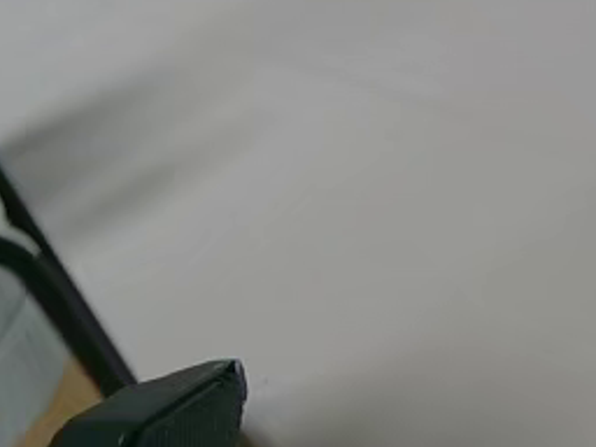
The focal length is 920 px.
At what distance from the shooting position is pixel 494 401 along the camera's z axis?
0.845ft

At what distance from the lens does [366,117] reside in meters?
0.41

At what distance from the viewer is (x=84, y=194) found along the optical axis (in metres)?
0.44

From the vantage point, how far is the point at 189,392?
90 mm

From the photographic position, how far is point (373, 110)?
0.41 metres

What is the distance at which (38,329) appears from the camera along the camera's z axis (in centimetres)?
19.3

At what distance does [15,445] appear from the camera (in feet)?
0.65

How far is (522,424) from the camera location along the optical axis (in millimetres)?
247
